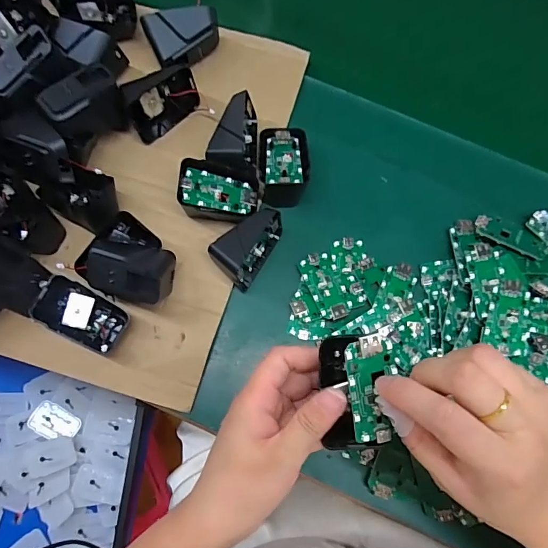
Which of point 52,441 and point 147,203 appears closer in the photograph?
point 147,203

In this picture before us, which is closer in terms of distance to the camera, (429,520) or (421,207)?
(429,520)

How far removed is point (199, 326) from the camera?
1.188 ft

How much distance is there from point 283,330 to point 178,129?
0.221 m

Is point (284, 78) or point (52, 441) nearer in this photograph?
point (284, 78)

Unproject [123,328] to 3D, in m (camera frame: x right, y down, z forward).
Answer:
(-0.132, 0.050, 0.357)

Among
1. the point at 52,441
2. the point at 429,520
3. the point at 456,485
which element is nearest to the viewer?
the point at 456,485

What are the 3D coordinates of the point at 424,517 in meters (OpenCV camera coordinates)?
(0.125, 0.204, 0.318)

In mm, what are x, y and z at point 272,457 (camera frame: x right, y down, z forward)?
(-1, 100, 210)

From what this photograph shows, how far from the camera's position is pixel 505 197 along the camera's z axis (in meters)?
0.405

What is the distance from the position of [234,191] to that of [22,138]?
0.575 ft

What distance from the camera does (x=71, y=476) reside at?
54.2cm

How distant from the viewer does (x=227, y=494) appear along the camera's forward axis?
8.04 inches

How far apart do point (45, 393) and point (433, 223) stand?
0.567 metres

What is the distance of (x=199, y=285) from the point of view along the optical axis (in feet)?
1.238

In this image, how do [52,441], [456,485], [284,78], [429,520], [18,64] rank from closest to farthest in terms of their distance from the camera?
[456,485], [429,520], [18,64], [284,78], [52,441]

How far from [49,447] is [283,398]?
473 millimetres

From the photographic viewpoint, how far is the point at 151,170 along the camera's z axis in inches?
16.37

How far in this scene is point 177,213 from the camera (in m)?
0.403

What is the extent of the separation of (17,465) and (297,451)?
0.547 meters

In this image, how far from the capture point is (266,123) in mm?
431

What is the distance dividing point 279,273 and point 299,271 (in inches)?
0.75

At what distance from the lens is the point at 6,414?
0.586 meters
